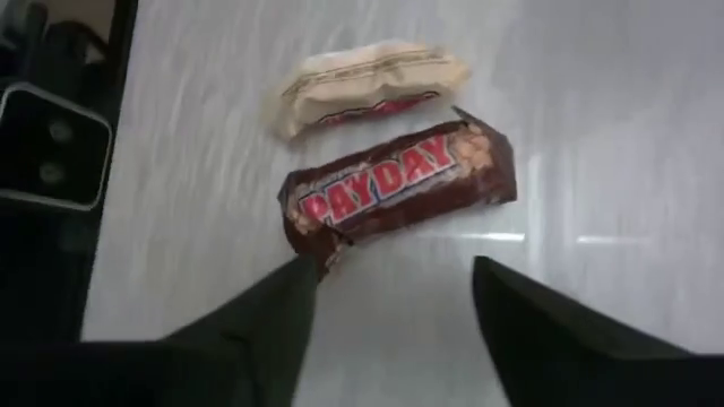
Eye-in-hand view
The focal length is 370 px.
What is the up/down distance the TCP must travel in the tool frame to align with the dark brown bar at pixel x=395, y=185? Tell me briefly.
Go 18 millimeters up.

how far in front of the tool tip is the dark brown bar at pixel x=395, y=185, along the approach
Tell me briefly.
Roughly 23 millimeters.

